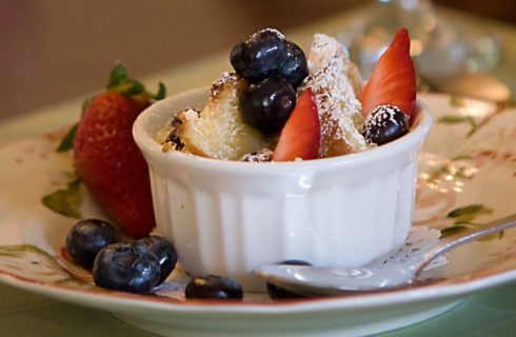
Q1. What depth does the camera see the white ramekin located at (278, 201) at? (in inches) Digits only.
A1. 16.5

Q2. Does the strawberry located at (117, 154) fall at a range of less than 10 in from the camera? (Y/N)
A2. N

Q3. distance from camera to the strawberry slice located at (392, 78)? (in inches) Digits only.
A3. 17.9

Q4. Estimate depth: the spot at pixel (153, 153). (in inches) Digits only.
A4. 17.2

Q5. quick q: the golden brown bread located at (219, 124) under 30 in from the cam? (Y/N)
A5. Y

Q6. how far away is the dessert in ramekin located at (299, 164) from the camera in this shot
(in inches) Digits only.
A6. 16.1

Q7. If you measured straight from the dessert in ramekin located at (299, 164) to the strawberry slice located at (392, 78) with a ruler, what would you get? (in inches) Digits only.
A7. 2.4

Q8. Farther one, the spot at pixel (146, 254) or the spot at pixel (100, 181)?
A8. spot at pixel (100, 181)

